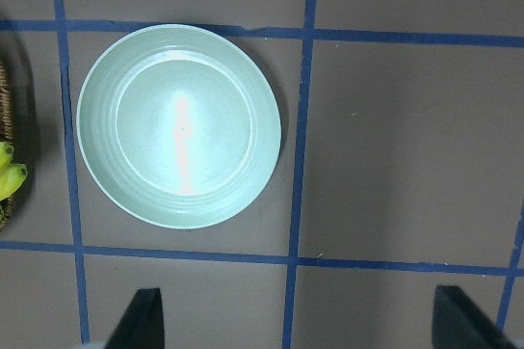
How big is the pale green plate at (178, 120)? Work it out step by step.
Real size: about 19.8 cm
Opposite edges: (104, 52), (252, 201)
Apparent size = sqrt((252 - 104)^2 + (201 - 52)^2) = 210 px
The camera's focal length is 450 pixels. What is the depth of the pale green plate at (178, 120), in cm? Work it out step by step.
Depth = focal length * real size / apparent size = 450 * 19.8 / 210 = 42.4 cm
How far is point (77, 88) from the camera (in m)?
0.450
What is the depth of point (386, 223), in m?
0.478
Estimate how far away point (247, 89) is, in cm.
43.1
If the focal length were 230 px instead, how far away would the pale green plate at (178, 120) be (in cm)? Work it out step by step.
Depth = focal length * real size / apparent size = 230 * 19.8 / 210 = 21.7 cm
